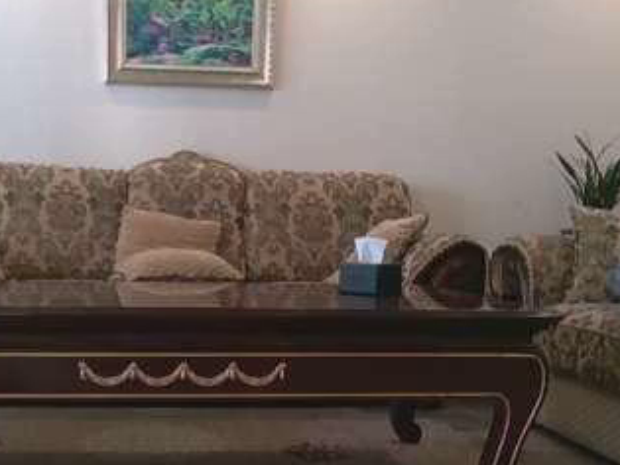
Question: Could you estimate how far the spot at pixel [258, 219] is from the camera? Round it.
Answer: Maybe 349 cm.

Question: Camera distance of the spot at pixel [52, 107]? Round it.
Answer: The depth is 363 cm.

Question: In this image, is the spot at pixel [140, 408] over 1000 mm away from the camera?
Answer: Yes.

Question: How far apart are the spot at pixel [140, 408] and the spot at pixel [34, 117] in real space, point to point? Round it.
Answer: Looks like 165 cm.

